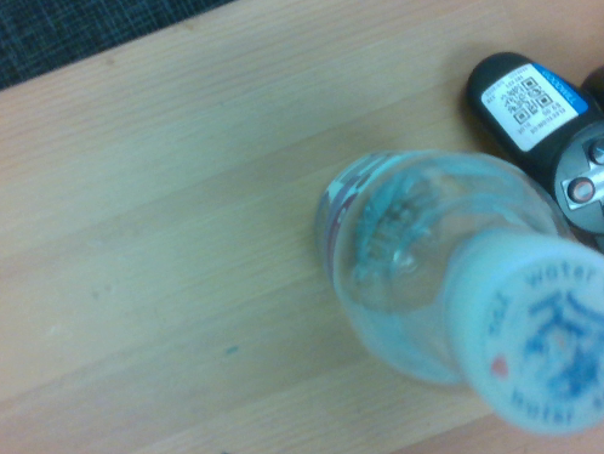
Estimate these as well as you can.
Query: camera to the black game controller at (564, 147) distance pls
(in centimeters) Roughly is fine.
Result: 32
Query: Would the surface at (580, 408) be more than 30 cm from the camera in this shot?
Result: no
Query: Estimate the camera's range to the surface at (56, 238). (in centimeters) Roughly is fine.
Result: 35
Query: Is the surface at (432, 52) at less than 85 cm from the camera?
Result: yes
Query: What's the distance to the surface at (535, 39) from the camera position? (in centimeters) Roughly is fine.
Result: 36
